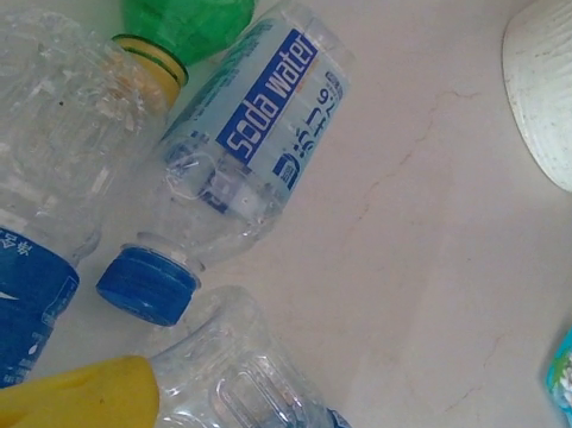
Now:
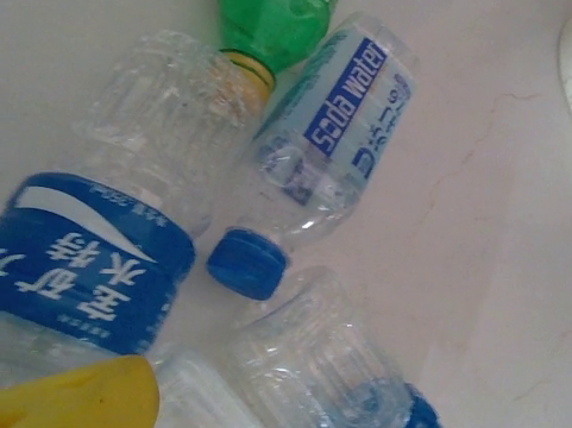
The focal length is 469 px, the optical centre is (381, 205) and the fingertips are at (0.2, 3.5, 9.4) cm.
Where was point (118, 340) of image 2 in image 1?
out of view
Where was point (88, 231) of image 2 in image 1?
out of view
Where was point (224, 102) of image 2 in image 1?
[115, 101]
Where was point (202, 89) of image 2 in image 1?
[86, 85]
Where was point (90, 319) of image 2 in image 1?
out of view
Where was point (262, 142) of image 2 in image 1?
[168, 145]
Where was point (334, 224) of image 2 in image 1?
[252, 239]
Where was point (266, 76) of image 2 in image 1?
[176, 69]
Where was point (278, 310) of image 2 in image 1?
[181, 344]
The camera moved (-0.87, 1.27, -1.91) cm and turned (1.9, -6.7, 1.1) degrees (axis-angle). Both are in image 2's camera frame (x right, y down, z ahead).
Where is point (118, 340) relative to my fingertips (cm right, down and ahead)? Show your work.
Match in image 1: out of view, so can't triangulate
Estimated depth ≈ 14.4 cm
Right of the camera = (x - centre x) * depth / focal length = (118 - 381) * 14.4 / 469 = -8.1 cm
Down from the camera = (y - centre y) * depth / focal length = (340 - 205) * 14.4 / 469 = 4.1 cm
From the fingertips = (right, down, depth) - fingertips = (-8.1, 4.1, 14.4) - (0.2, 3.5, 9.4) = (-8.3, 0.6, 5.0) cm
Between the fingers? no
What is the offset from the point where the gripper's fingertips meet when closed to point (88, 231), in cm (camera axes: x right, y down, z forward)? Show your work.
Match in image 1: out of view, so can't triangulate
Estimated depth ≈ 14.2 cm
Right of the camera = (x - centre x) * depth / focal length = (88 - 381) * 14.2 / 469 = -8.9 cm
Down from the camera = (y - centre y) * depth / focal length = (231 - 205) * 14.2 / 469 = 0.8 cm
From the fingertips = (right, down, depth) - fingertips = (-8.9, 0.8, 14.2) - (0.2, 3.5, 9.4) = (-9.1, -2.7, 4.8) cm
Between the fingers? no
